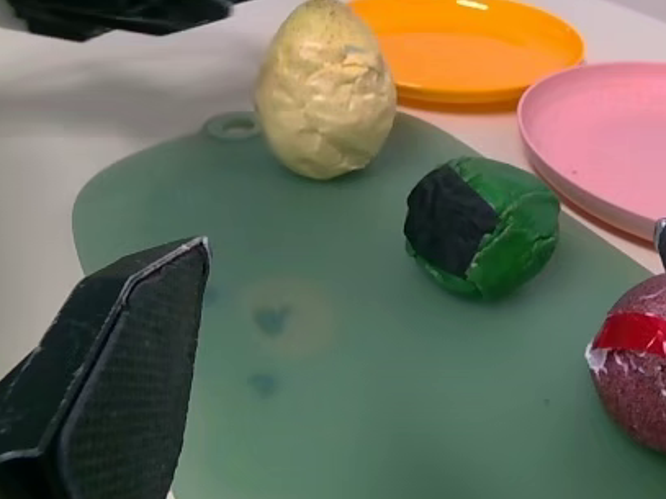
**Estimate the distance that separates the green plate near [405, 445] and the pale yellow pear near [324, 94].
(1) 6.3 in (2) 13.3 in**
1

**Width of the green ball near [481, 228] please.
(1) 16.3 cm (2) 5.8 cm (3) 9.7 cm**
2

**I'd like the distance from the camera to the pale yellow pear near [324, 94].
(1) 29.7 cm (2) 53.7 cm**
1

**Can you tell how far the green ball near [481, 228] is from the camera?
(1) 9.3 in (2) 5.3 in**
1

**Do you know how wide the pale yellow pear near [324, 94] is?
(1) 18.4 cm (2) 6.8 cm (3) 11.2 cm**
2

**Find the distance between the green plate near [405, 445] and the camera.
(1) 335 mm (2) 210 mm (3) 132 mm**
2

